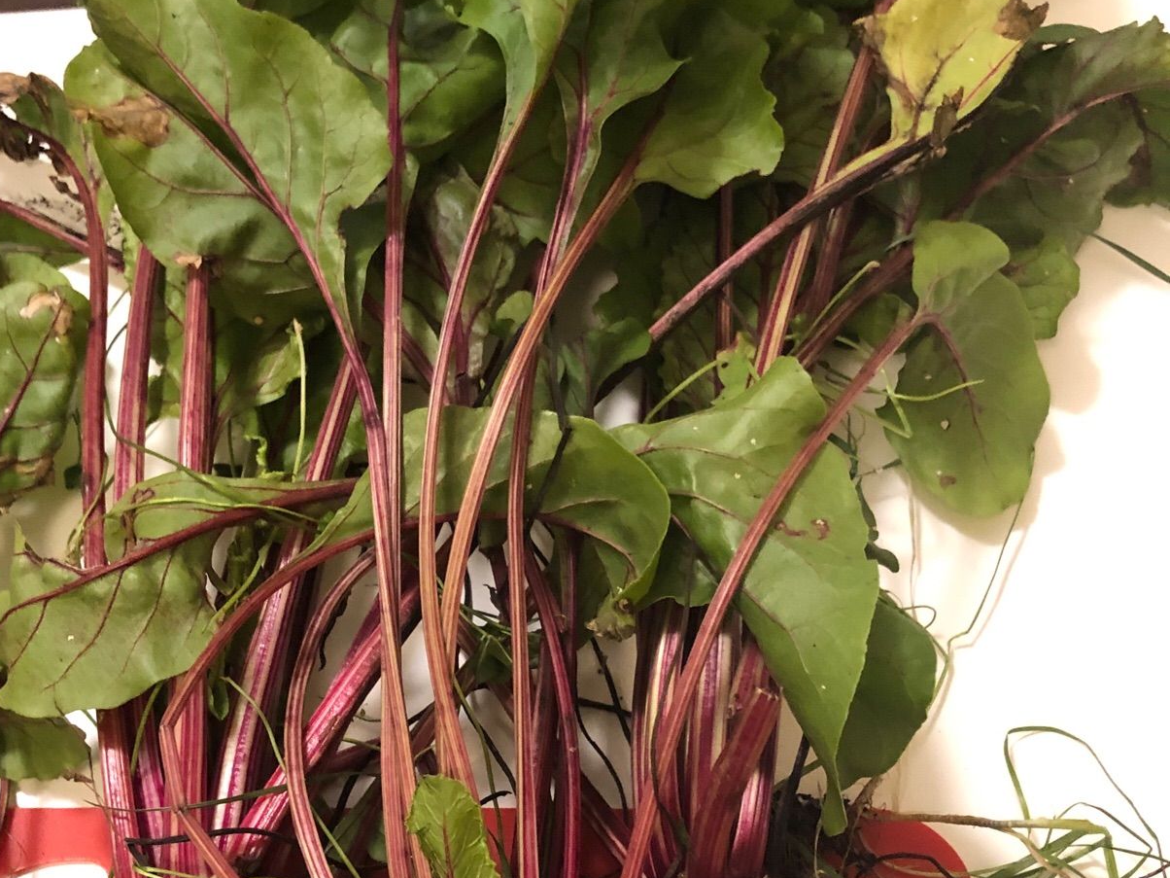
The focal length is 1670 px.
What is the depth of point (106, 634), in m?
0.43
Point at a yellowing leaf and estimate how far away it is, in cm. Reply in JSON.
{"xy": [948, 44], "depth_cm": 41.1}
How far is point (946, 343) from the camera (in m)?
0.46
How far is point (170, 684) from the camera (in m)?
0.45
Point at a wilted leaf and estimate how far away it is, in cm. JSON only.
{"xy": [243, 90], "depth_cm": 41.2}
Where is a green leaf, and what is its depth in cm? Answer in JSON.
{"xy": [793, 553], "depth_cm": 40.8}
